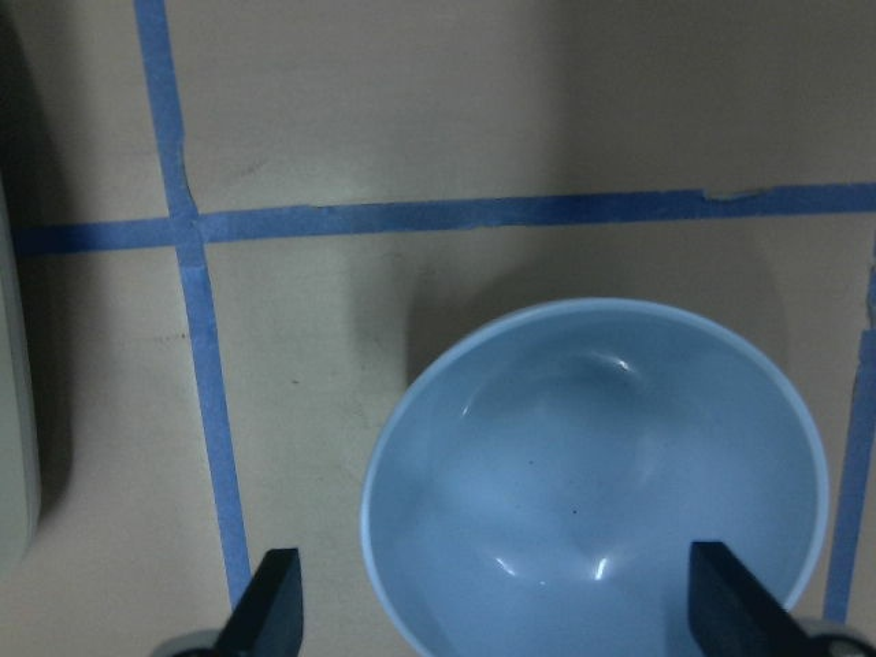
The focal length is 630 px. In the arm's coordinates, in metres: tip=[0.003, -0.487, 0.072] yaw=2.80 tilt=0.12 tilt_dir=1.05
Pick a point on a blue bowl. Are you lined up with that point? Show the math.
Blue bowl: pixel (596, 481)
Going straight down, the gripper lands at: (481, 446)
Error right in the picture ≈ 0.042 m
Error up in the picture ≈ -0.017 m
Picture right, in the arm's axes = (cos(yaw), sin(yaw)) = (cos(2.80), sin(2.80)) = (-0.942, 0.335)
Picture up, in the arm's axes = (-sin(yaw), cos(yaw)) = (-0.335, -0.942)
Move = error right × picture right + error up × picture up = 0.042 × (-0.942, 0.335) + (-0.017) × (-0.335, -0.942) = (-0.034, 0.030) m
Target = tip + move = (0.003, -0.487) + (-0.034, 0.030) = (-0.031, -0.457) m
Length of the move = √((-0.034)² + 0.030²) = 0.045 m
Lined up (within 0.02 m)? 0.045 ≥ 0.02, so no
